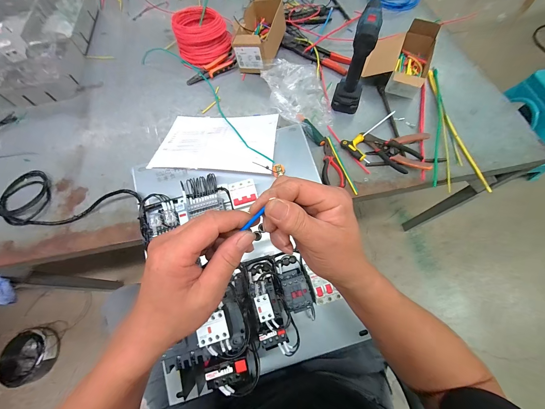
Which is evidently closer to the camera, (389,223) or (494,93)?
(494,93)

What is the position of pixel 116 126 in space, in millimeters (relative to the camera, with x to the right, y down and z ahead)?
(-442, -219, 649)

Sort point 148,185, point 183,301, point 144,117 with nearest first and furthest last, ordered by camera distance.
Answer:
1. point 183,301
2. point 148,185
3. point 144,117

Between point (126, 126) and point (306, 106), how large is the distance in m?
0.507

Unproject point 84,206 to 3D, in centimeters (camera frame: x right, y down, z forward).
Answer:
(-45.0, 0.5, 55.0)

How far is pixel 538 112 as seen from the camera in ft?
3.229

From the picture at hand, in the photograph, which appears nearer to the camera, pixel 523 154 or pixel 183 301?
pixel 183 301

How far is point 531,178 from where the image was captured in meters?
1.175

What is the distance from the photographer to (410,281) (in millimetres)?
1093

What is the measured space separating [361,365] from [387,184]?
1.285ft

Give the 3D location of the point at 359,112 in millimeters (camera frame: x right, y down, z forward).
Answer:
(251, -265, 662)

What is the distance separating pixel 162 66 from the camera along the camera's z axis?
0.736 m

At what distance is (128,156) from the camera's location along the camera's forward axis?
23.72 inches

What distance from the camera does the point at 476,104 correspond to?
0.661m

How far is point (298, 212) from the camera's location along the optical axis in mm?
198

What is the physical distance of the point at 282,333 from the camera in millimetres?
374

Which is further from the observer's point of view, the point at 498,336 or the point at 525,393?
the point at 498,336

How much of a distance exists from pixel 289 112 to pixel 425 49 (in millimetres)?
477

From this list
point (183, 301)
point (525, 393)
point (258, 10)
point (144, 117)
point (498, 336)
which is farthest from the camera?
point (498, 336)

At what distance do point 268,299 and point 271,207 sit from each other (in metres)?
0.244

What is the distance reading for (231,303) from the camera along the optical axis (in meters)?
0.377

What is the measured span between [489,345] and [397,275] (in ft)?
1.542

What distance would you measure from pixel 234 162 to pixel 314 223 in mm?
390
